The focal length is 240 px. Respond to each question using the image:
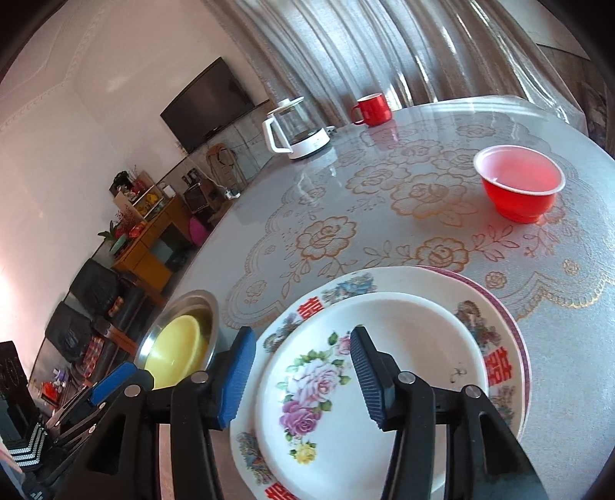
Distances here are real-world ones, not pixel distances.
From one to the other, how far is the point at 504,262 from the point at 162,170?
3.238m

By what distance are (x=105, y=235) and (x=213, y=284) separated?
2.722m

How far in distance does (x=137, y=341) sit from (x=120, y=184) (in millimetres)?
2011

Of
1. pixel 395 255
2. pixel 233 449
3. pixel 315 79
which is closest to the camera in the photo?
pixel 233 449

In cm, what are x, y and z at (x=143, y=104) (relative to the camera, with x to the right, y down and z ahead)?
(-176.9, -184.1, 169.1)

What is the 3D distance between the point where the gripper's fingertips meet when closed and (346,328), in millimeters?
61

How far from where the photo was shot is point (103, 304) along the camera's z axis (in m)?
1.909

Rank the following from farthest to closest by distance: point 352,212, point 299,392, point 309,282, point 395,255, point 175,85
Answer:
point 175,85
point 352,212
point 309,282
point 395,255
point 299,392

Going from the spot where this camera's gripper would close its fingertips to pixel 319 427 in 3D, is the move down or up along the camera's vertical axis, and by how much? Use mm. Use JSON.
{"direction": "down", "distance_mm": 76}

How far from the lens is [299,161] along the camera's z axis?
623mm

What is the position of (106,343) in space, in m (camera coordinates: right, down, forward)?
(-1.973, 0.746, 1.672)

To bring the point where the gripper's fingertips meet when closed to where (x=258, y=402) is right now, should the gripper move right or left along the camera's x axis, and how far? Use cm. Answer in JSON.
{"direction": "left", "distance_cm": 3.3}

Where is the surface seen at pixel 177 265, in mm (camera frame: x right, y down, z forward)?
(-1608, -49, 2739)

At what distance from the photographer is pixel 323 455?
0.127 metres

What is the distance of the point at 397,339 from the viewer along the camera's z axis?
15.6 cm

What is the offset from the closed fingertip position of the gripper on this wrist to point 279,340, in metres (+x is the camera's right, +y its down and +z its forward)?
(-0.020, 0.023, 0.058)

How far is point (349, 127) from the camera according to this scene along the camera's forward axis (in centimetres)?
65.8

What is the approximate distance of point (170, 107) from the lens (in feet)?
5.628

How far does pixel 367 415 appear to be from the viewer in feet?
0.454

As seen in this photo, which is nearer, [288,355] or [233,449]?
[233,449]

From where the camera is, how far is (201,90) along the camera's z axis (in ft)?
5.121

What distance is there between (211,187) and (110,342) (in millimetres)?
1992

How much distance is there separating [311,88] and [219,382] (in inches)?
77.65

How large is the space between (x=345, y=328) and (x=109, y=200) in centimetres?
338.0

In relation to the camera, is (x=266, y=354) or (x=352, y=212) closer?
(x=266, y=354)

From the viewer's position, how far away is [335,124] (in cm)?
161.0

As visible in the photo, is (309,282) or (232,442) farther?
(309,282)
